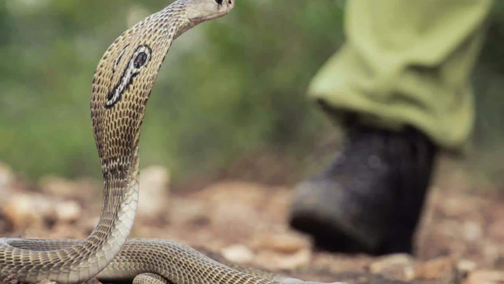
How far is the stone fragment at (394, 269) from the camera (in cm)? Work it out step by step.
Endpoints: (369, 265), (414, 272)
Real size ≈ 22.0 cm
Apparent size = √((414 − 369)² + (272 − 265)²) = 46 px
Focal length ≈ 670 px
Distance from the camera = focal length × real size / apparent size = 670 × 22.0 / 46 = 320.4 cm
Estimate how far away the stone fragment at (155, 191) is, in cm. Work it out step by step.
Endpoints: (156, 165), (151, 218)
Real size ≈ 38.2 cm
Apparent size = √((156 − 151)² + (218 − 165)²) = 53 px
Distance from the camera = focal length × real size / apparent size = 670 × 38.2 / 53 = 482.9 cm
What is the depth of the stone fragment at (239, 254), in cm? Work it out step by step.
Endpoints: (220, 249), (253, 257)
Real size ≈ 17.1 cm
Apparent size = √((253 − 220)² + (257 − 249)²) = 34 px
Distance from the camera = focal length × real size / apparent size = 670 × 17.1 / 34 = 337.0 cm
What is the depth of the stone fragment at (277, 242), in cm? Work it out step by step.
Endpoints: (250, 243), (310, 243)
Real size ≈ 33.0 cm
Apparent size = 310 − 250 = 60 px
Distance from the camera = focal length × real size / apparent size = 670 × 33.0 / 60 = 368.5 cm
